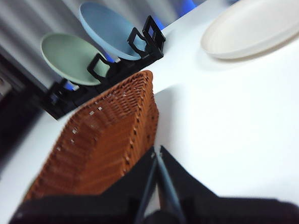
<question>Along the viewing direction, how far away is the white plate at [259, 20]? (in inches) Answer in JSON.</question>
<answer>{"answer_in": 15.1}</answer>
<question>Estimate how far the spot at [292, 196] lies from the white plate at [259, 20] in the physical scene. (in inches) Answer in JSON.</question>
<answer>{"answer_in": 12.4}</answer>
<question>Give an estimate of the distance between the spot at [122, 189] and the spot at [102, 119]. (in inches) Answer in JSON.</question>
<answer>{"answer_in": 14.4}</answer>
